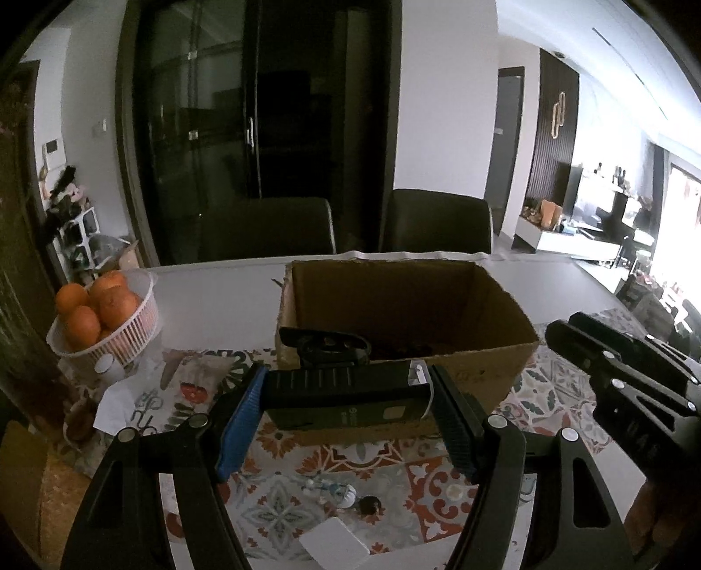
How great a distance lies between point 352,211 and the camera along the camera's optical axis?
64.59 inches

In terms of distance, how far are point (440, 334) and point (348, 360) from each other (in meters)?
0.279

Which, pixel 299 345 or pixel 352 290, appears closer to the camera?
pixel 299 345

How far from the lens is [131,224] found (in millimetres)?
1217

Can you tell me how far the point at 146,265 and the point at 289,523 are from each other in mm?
1771

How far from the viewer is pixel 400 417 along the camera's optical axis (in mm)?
107

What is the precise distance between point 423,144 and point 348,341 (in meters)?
1.418

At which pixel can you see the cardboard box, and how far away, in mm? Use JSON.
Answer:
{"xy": [482, 369], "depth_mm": 204}

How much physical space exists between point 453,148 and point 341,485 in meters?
1.546

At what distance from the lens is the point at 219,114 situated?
3.638 ft

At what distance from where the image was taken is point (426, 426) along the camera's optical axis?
255 millimetres

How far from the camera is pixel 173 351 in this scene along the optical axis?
0.969 feet

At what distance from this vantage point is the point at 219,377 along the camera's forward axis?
1.008ft

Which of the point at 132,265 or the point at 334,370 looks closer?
the point at 334,370

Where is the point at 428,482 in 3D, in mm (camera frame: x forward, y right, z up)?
(224, 85, -209)

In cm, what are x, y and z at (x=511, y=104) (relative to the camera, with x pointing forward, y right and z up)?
(214.7, 181.7, 207.9)

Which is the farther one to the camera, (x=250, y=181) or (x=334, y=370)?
(x=250, y=181)

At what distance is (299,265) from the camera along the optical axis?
292 mm
